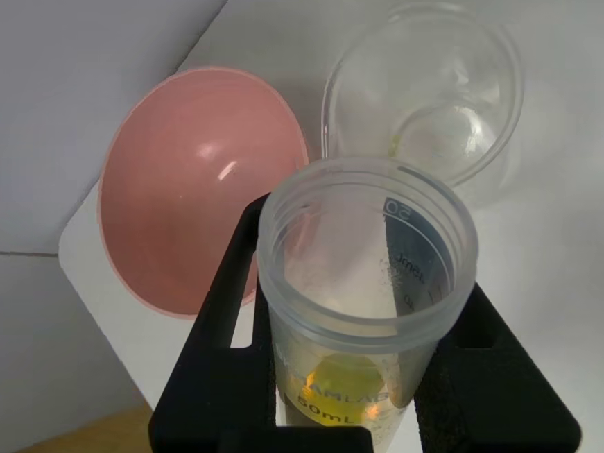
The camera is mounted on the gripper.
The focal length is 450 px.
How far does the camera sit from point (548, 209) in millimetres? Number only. 269
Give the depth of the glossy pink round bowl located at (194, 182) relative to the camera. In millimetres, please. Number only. 337
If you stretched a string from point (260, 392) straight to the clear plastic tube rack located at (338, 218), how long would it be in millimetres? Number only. not in frame
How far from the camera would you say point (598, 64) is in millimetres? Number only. 268
